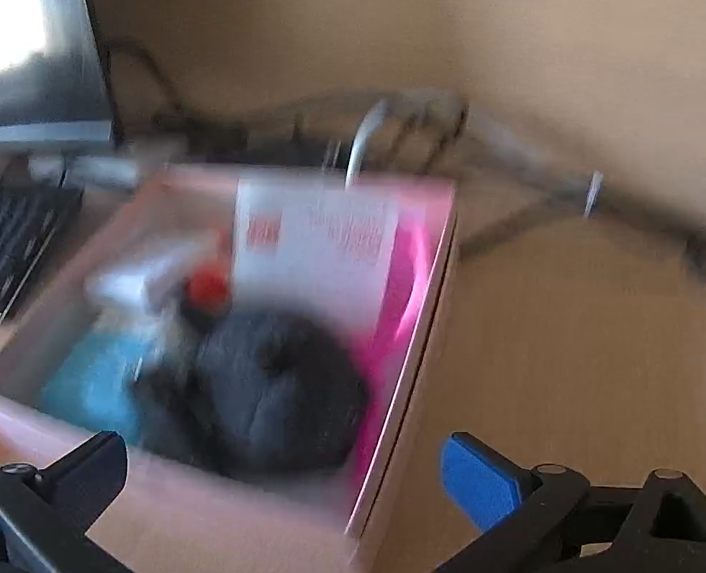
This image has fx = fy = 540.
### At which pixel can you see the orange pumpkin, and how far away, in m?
no orange pumpkin in view

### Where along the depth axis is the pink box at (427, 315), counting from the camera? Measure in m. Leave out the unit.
0.235

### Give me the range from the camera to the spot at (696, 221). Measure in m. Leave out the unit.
0.336

